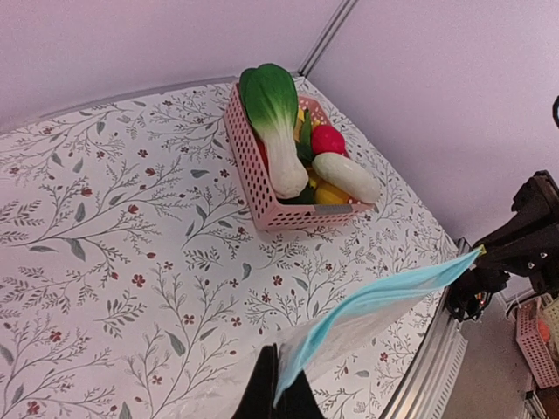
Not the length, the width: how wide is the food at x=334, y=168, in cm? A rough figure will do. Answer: 5 centimeters
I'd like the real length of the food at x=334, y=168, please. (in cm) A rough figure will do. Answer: 13 centimeters
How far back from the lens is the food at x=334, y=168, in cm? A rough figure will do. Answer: 48 centimeters
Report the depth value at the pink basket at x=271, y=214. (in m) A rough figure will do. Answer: 0.42 meters
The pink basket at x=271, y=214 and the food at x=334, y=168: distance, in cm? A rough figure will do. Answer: 14 centimeters
